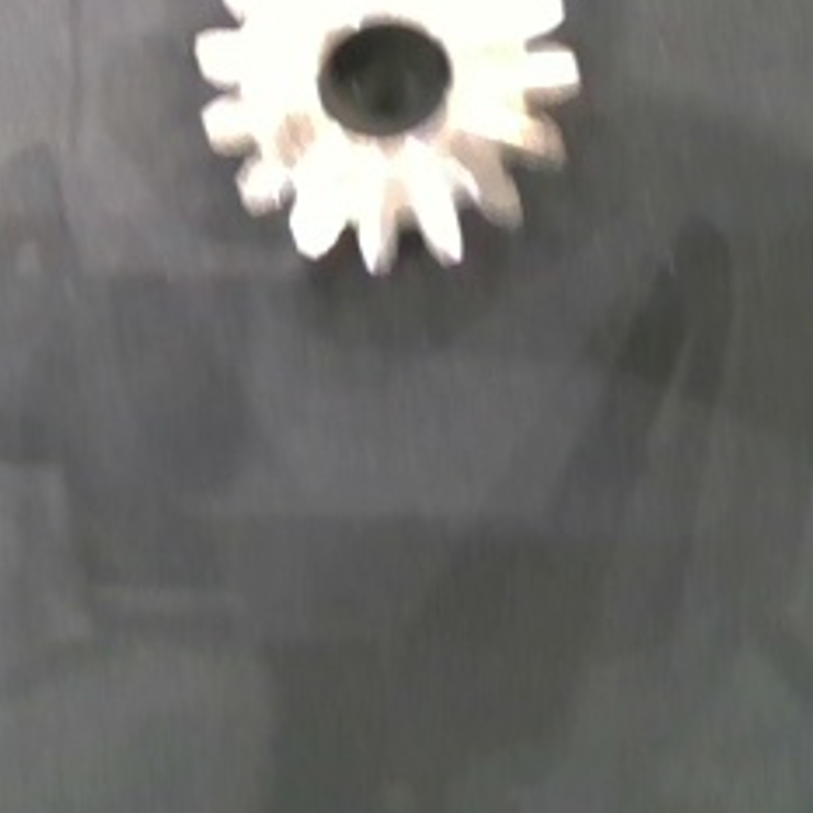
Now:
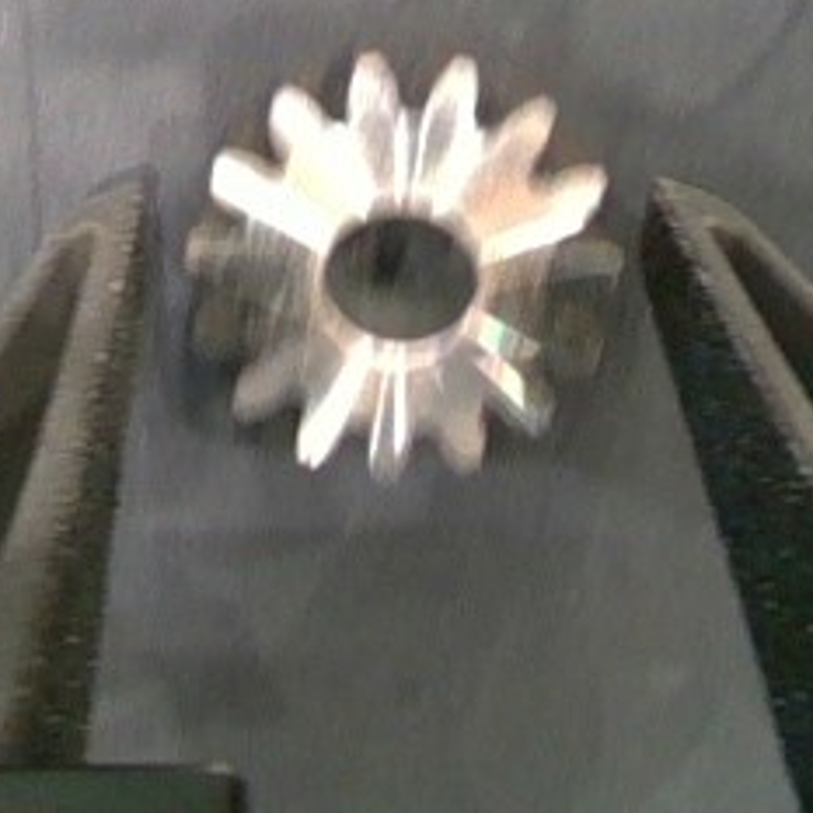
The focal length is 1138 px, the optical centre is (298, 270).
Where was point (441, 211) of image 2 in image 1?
[422, 17]
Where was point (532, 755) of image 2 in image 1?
[527, 565]
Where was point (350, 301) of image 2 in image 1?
[338, 100]
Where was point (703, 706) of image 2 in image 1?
[684, 517]
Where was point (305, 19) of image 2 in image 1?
out of view
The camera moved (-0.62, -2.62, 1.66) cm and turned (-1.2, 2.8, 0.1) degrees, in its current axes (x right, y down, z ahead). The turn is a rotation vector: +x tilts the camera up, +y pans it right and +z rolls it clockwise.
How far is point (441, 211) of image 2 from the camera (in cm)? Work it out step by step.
Same point in image 1: (422, 17)
Lens distortion: small
With the camera's turn undone = (422, 17) rotated by (1.2, -2.8, -0.1) degrees = (366, -7)
Disparity in y = -7 − 211 = -218 px
Pixels from centre = -7 − 270 = -277 px
Depth = (focal length × move down − pixels from centre × move ahead) ÷ disparity = (1138 × (-2.62) − (-277) × 1.66) ÷ (-218) = (-2981.56 − (-459.82)) ÷ (-218) = -2521.74 ÷ (-218) = 11.6 cm
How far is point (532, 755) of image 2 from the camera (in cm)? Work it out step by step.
Same point in image 1: (527, 565)
Lens distortion: small
With the camera's turn undone = (527, 565) rotated by (1.2, -2.8, -0.1) degrees = (469, 537)
Disparity in y = 537 − 755 = -218 px
Pixels from centre = 537 − 270 = 267 px
Depth = (focal length × move down − pixels from centre × move ahead) ÷ disparity = (1138 × (-2.62) − 267 × 1.66) ÷ (-218) = (-2981.56 − 443.22) ÷ (-218) = -3424.78 ÷ (-218) = 15.7 cm
